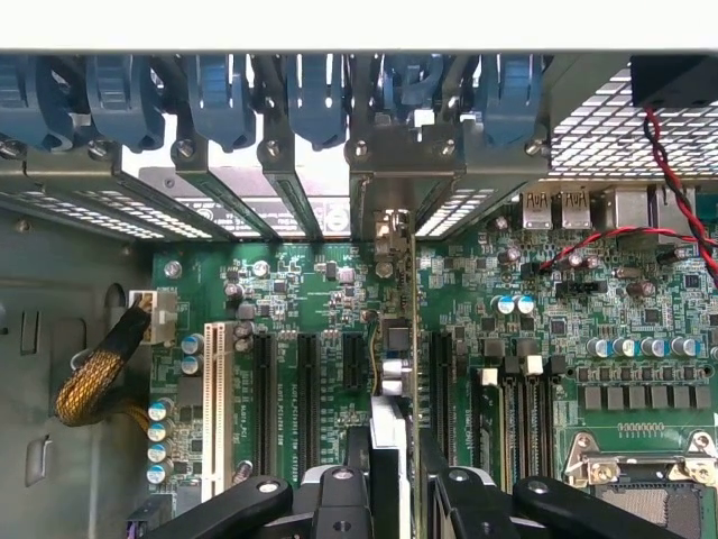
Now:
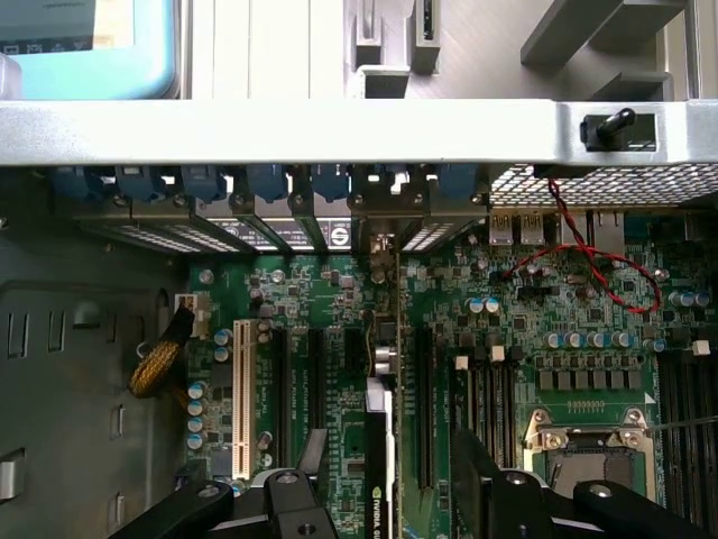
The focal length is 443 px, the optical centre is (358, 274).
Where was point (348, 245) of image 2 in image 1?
[347, 230]
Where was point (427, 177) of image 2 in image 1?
[461, 118]
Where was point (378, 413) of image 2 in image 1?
[388, 450]
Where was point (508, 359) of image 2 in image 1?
[547, 372]
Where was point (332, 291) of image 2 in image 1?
[328, 287]
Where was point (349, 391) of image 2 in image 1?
[349, 410]
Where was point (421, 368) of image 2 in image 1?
[437, 383]
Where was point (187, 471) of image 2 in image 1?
[145, 513]
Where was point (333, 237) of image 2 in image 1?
[329, 221]
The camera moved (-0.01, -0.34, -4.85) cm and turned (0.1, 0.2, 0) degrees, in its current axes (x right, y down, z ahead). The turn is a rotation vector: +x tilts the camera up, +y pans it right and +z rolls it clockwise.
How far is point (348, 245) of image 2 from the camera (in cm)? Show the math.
Match in image 1: (347, 230)
Lens distortion: small
With the camera's turn undone = (347, 230) rotated by (-0.1, -0.2, 0) degrees = (345, 231)
Shift in y = 231 - 245 = -14 px
Pixels from centre = 231 - 274 = -43 px
Depth = (focal length · move down - pixels from centre · move ahead) / shift = (443 · (-0.34) - (-43) · (-4.85)) / (-14) = (-150.62 - 208.55) / (-14) = -359.17 / (-14) = 25.7 cm
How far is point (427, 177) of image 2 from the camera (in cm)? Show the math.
Match in image 1: (461, 118)
Lens distortion: small
With the camera's turn undone = (461, 118) rotated by (-0.1, -0.2, 0) degrees = (459, 119)
Shift in y = 119 - 177 = -58 px
Pixels from centre = 119 - 274 = -155 px
Depth = (focal length · move down - pixels from centre · move ahead) / shift = (443 · (-0.34) - (-155) · (-4.85)) / (-58) = (-150.62 - 751.75) / (-58) = -902.37 / (-58) = 15.6 cm
